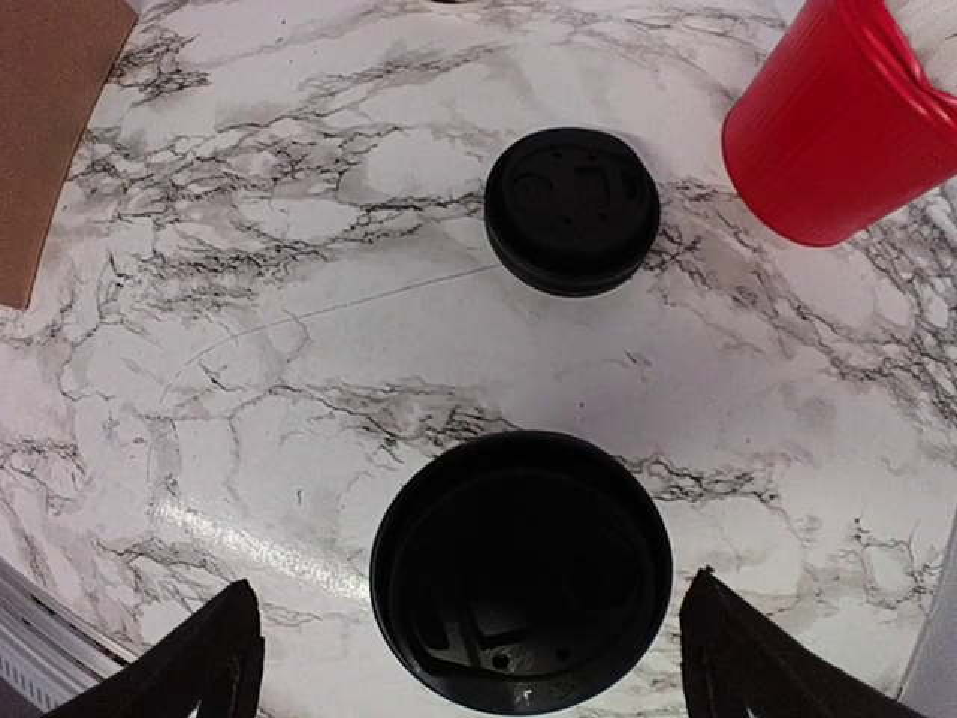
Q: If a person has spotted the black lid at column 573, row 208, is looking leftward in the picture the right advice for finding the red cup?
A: no
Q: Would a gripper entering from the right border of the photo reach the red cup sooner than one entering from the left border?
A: yes
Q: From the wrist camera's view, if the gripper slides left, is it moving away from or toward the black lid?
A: away from
